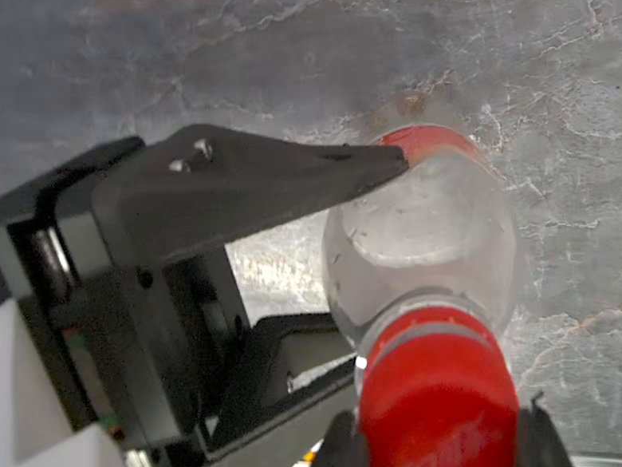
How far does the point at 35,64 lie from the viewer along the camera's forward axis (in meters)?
0.346

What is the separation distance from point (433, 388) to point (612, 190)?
28.8 cm

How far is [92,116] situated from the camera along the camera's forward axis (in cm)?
35.0

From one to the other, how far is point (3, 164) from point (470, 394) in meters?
0.350

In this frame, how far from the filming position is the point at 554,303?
341mm

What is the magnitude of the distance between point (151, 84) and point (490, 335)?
288 millimetres

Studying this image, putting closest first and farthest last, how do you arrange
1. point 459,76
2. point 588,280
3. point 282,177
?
point 282,177, point 459,76, point 588,280

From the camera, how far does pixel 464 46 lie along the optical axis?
0.304 m

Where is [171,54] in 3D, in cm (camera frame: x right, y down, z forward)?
(-7.9, -10.0, 33.2)

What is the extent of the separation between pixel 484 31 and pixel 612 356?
0.729 ft

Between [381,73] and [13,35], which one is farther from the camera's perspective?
[13,35]

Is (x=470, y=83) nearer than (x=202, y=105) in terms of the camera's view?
Yes

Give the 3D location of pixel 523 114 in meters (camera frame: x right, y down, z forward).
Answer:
(0.132, -0.068, 0.310)

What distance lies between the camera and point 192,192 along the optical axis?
6.00 inches

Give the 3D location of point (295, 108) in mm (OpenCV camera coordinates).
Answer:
(-7, -72, 330)

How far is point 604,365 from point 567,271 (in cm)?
6.9

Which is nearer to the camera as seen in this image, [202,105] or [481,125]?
[481,125]

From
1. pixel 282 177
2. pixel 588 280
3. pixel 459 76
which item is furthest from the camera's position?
pixel 588 280

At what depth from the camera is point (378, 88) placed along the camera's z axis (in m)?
0.319

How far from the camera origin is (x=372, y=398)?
95 mm

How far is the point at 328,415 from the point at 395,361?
0.352ft

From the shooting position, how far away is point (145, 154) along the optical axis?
0.161 metres

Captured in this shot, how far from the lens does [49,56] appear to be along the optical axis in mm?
343
